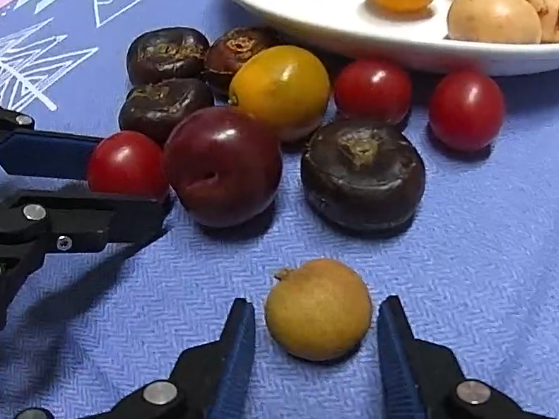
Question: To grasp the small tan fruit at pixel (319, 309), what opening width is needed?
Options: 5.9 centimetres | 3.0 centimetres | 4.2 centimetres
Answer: 3.0 centimetres

